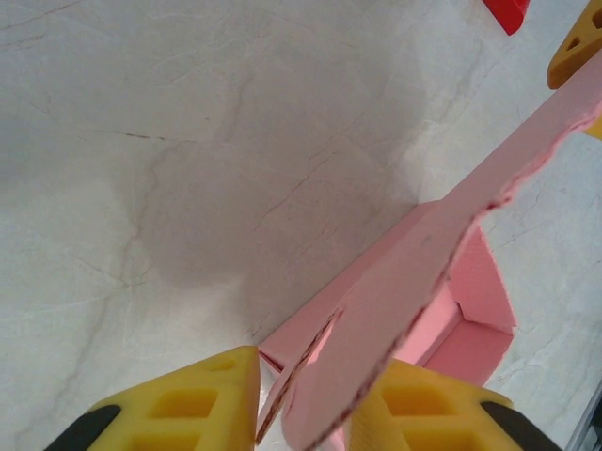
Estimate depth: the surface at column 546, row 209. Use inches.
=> around 13.9 inches
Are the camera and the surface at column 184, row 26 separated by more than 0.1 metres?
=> yep
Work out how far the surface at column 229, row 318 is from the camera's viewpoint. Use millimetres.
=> around 192 millimetres
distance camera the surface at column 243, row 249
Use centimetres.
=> around 19.6 centimetres
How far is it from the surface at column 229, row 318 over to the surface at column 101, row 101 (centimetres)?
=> around 11.9 centimetres
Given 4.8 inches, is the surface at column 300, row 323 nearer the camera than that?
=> nope
